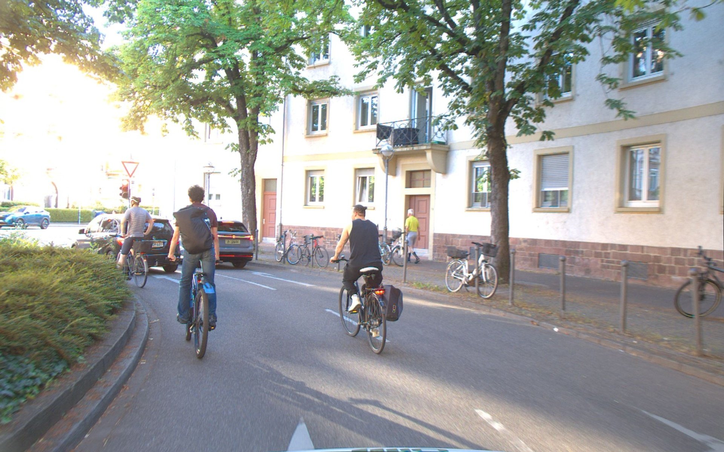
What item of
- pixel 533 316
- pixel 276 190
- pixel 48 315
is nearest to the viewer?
pixel 48 315

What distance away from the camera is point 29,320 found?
5038 millimetres

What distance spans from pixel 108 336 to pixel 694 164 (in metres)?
12.7

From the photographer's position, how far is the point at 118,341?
644cm

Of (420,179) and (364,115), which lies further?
(364,115)

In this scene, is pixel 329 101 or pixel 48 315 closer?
pixel 48 315

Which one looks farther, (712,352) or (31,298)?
(712,352)

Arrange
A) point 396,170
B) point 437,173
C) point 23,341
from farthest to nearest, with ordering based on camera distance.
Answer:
point 396,170 > point 437,173 > point 23,341

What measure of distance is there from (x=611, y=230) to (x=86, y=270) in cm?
1264

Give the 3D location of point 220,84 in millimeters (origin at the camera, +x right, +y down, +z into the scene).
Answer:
(-6150, -5470, 25404)

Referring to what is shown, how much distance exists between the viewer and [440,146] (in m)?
21.3

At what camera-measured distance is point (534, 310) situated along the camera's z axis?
35.7 feet

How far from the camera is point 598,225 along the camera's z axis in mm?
16354

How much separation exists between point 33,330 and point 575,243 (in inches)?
582

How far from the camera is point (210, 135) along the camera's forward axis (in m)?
31.5

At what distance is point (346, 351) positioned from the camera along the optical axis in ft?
24.3

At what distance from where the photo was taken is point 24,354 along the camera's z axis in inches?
189

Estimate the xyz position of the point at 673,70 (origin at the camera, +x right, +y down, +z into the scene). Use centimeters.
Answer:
(720, -342, 1435)

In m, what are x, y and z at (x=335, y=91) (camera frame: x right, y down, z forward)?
(-1.24, -4.68, 22.81)

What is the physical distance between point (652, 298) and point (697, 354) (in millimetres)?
5292

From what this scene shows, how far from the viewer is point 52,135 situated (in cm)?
6327

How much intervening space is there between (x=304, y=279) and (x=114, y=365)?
10.1 meters

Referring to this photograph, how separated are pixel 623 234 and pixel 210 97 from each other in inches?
639
